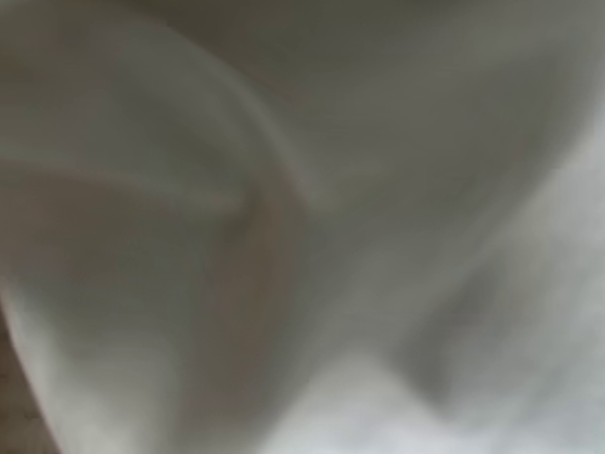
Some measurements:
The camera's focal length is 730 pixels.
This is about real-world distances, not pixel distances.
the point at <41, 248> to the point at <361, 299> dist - 5.2 cm.
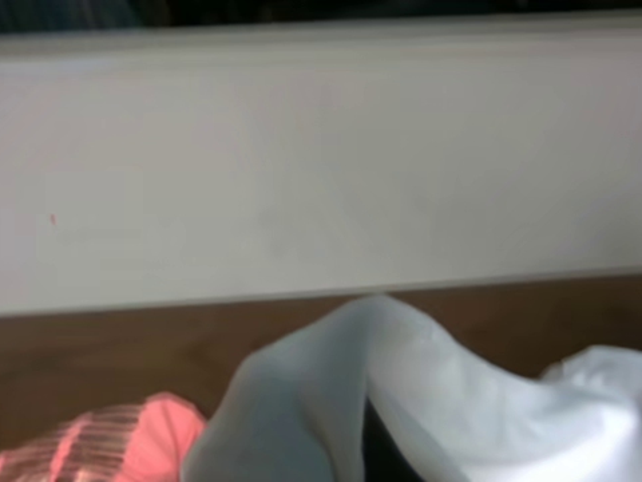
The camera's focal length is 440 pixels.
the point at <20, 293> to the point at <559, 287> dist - 83.0 cm.
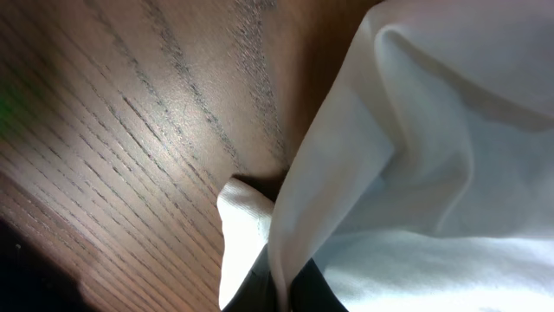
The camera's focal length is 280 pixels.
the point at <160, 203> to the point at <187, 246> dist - 2.4 cm.
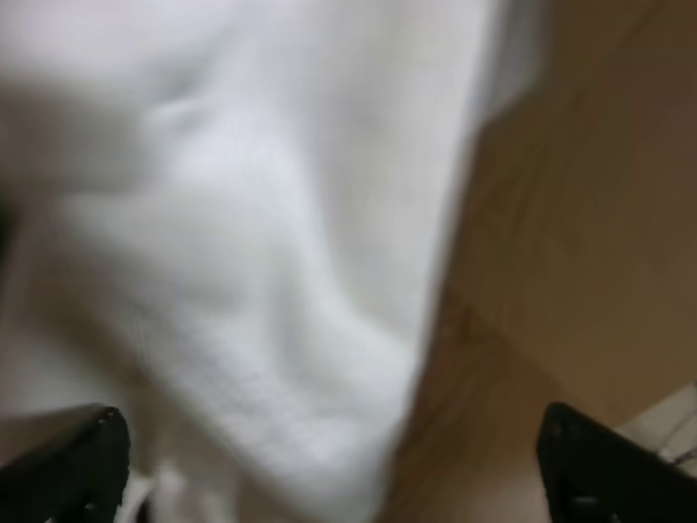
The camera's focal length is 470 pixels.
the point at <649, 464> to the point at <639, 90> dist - 67.9 cm.
